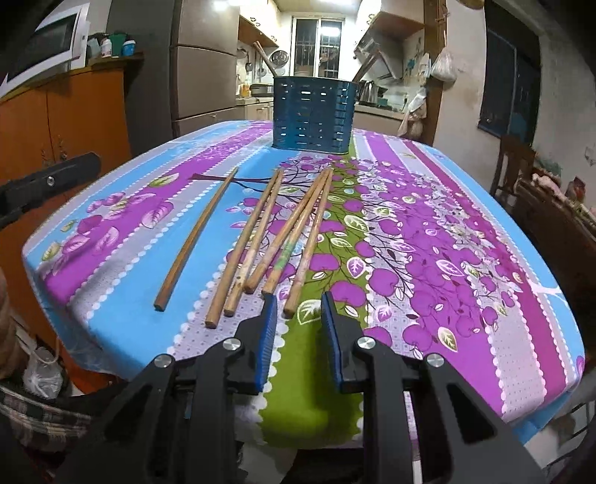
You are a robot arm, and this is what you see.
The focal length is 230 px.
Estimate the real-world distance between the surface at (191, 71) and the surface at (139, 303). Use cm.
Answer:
106.0 centimeters
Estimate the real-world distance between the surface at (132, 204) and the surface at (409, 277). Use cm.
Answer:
31.2 centimeters
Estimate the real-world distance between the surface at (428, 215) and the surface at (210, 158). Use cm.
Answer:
34.9 centimeters
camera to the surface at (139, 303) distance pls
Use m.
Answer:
0.124 meters
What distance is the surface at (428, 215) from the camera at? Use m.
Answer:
0.239 meters
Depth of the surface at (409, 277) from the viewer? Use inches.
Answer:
6.2 inches
